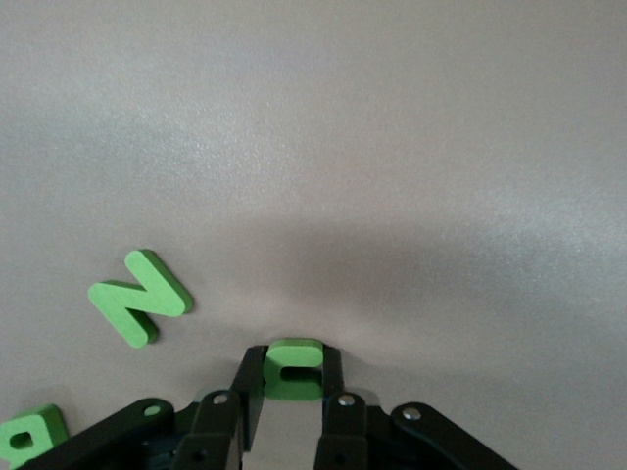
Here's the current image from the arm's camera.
1. How far does the camera sit from the point at (302,300)? Answer in centimetres.
~15.6 centimeters
2. How far into the scene is the point at (28,176), counting from the camera? Answer in centimetres.
~15.3 centimeters
3. What depth would a depth sensor at the camera report for the point at (571,93)? Answer in centimetres.
~14.6 centimeters
4. Distance of the point at (302,300) relative to the point at (571,93)? Answer in centimetres.
~13.3 centimeters
5. Range to the point at (279,376)? Answer in centimetres.
~14.9 centimeters
6. What's the distance to the point at (297,253) from the camera position? Answer in centimetres.
~15.4 centimeters
7. Can you tell how far the point at (114,72) is from the camera? Answer in centimetres.
~14.8 centimeters
8. Depth estimate for the point at (20,152), please. Answer in centimetres.
~15.2 centimeters
